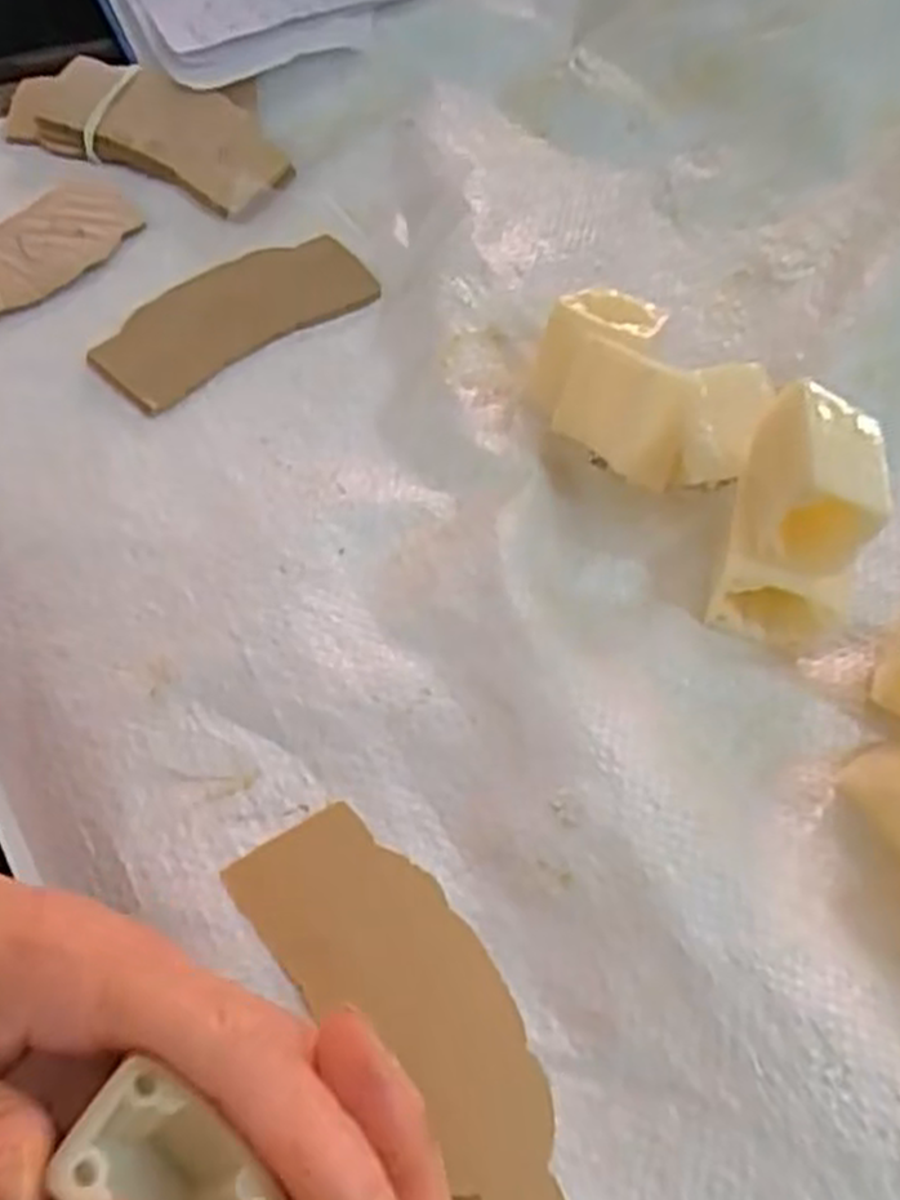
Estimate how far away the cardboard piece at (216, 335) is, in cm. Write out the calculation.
Edges: (108, 381), (352, 254)
Physical span: about 10.6 cm
Span in the image = sqrt((352 - 108)^2 + (381 - 254)^2) = 275 px
Focal length: about 990 px
Distance from the camera = focal length * physical span / span in the image = 990 * 10.6 / 275 = 38.2 cm
